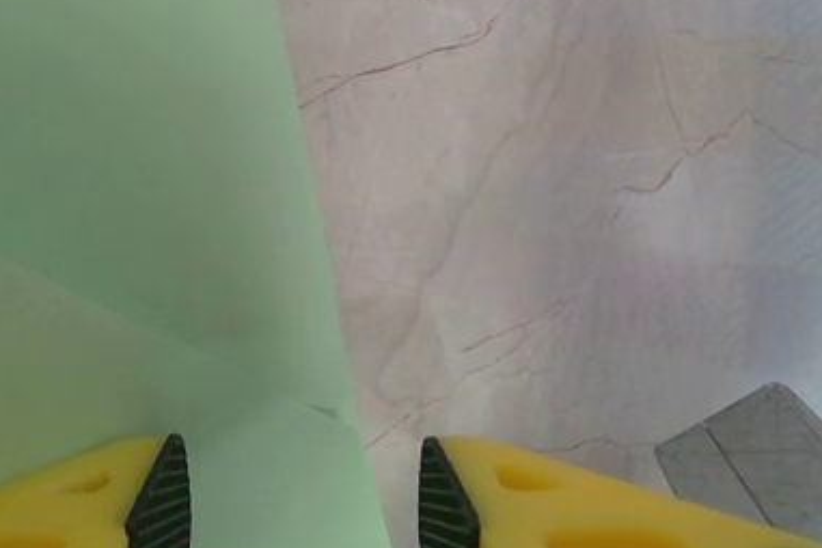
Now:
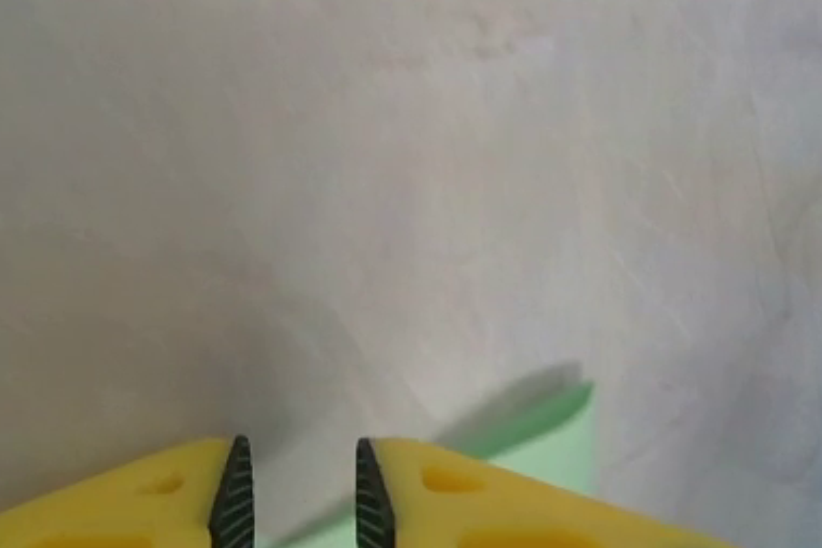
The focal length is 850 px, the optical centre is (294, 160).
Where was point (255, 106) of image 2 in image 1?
out of view
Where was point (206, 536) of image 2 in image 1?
on the gripper
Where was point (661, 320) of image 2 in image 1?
out of view
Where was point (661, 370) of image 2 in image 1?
out of view
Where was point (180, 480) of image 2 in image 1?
on the gripper
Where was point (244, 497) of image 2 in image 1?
on the gripper
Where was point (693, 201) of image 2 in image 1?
out of view
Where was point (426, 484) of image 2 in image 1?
on the gripper
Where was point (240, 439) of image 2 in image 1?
on the gripper
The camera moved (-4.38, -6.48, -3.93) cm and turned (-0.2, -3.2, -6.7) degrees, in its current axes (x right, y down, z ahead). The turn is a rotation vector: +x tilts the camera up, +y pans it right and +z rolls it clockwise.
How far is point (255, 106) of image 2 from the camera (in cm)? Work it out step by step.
Same point in image 1: out of view, so can't triangulate
Estimated depth ≈ 8.9 cm
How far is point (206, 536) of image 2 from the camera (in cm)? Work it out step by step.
Same point in image 1: it moves with the camera, so can't triangulate
Estimated depth ≈ 6.9 cm
